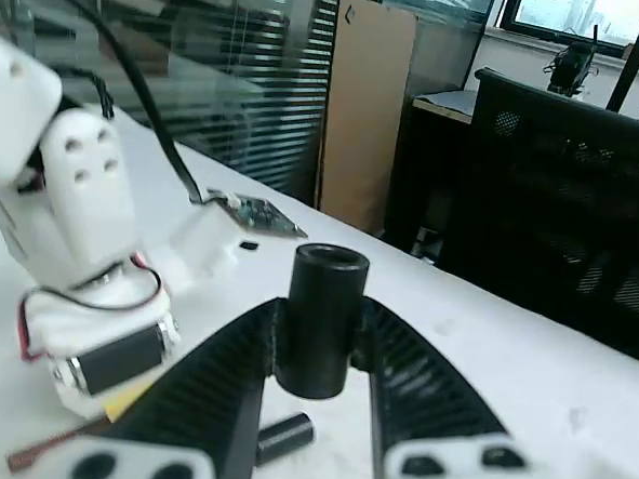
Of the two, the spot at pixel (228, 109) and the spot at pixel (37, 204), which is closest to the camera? the spot at pixel (37, 204)
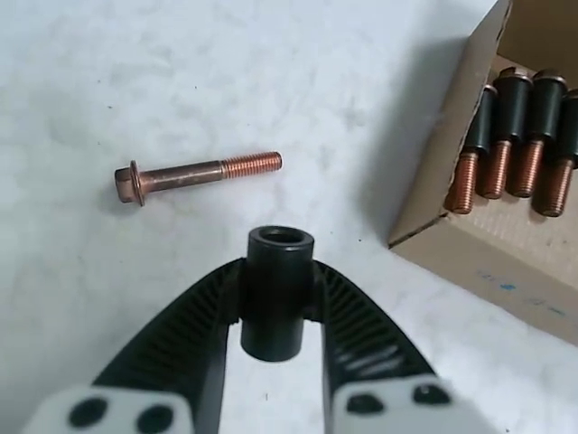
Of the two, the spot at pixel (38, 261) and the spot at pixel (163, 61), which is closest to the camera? the spot at pixel (38, 261)
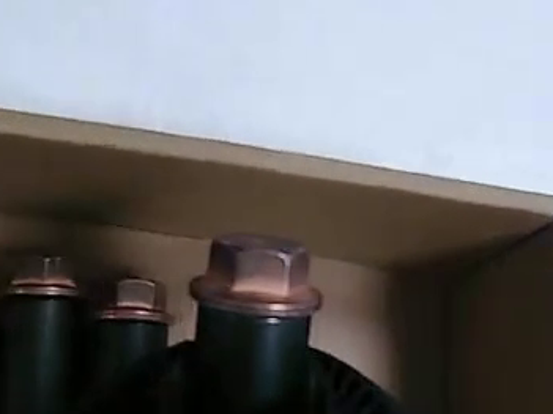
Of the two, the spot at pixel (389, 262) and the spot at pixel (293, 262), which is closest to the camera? the spot at pixel (293, 262)
